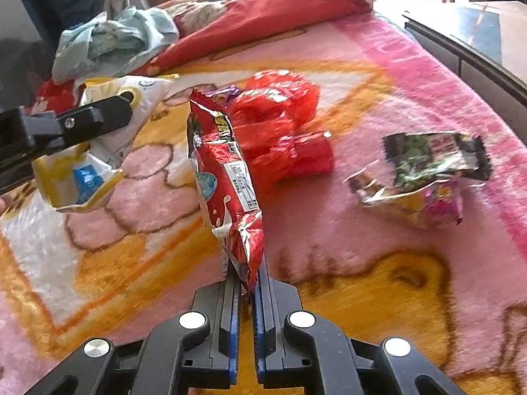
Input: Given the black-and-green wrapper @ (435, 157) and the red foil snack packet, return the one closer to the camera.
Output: The red foil snack packet.
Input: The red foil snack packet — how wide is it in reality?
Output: Approx. 0.9 in.
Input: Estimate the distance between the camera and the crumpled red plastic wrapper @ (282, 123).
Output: Approx. 8.0 in.
